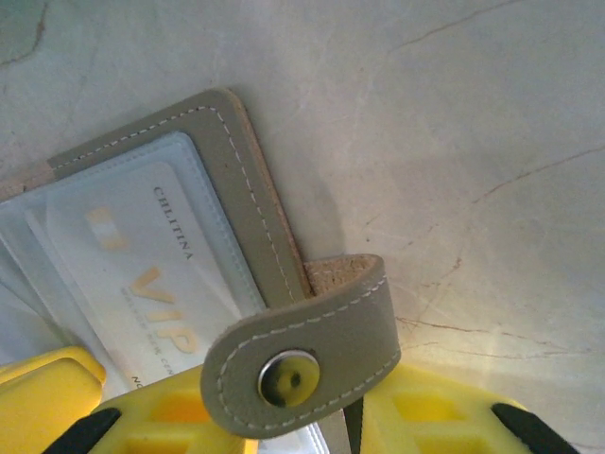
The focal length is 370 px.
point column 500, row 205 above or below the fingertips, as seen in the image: above
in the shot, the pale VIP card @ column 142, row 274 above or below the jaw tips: above
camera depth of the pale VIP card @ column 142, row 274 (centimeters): 9
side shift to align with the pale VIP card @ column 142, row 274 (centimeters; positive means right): -4
